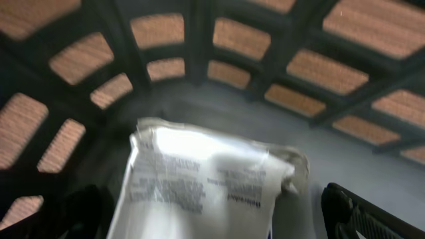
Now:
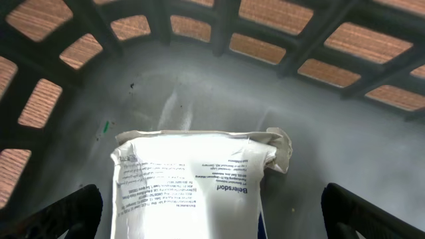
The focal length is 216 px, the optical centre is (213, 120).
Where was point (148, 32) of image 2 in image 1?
[182, 74]
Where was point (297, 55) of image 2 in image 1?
[337, 112]
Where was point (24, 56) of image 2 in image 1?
[58, 98]
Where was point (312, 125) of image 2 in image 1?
[341, 179]
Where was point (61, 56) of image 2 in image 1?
[92, 96]
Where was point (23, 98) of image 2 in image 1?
[47, 141]
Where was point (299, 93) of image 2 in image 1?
[330, 145]
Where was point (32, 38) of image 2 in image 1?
[69, 80]
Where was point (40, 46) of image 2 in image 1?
[76, 90]
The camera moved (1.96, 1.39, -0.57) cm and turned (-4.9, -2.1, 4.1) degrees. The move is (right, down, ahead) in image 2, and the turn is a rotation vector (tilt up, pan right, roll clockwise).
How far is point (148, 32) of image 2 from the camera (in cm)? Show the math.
In image 1: (182, 74)
Lens distortion: small
Without the rotation = (182, 74) rotated by (4.9, 2.1, -4.1) degrees = (186, 57)
Parallax in x = 186 − 148 = 38 px
Pixels from centre = 186 − 213 = -27 px
Depth = (focal length × move right − pixels from centre × move ahead) / parallax = (216 × 1.96 − (-27) × (-0.57)) / 38 = (423.36 − 15.39) / 38 = 407.97 / 38 = 10.7 cm
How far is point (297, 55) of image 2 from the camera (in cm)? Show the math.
In image 1: (337, 112)
Lens distortion: small
Without the rotation = (337, 112) rotated by (4.9, 2.1, -4.1) degrees = (347, 84)
Parallax in x = 347 − 297 = 50 px
Pixels from centre = 347 − 213 = 134 px
Depth = (focal length × move right − pixels from centre × move ahead) / parallax = (216 × 1.96 − 134 × (-0.57)) / 50 = (423.36 − (-76.38)) / 50 = 499.74 / 50 = 10.0 cm
